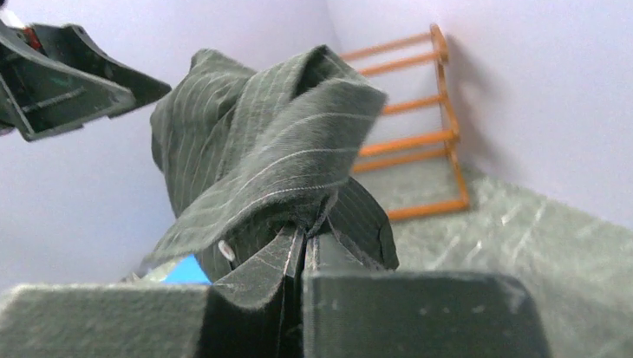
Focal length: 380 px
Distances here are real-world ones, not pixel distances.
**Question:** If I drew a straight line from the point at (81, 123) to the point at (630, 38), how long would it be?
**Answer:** 0.61 m

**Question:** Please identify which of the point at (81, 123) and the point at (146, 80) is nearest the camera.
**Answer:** the point at (81, 123)

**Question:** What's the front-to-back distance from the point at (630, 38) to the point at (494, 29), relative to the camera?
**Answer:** 0.14 m

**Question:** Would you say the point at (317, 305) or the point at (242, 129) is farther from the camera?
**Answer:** the point at (242, 129)

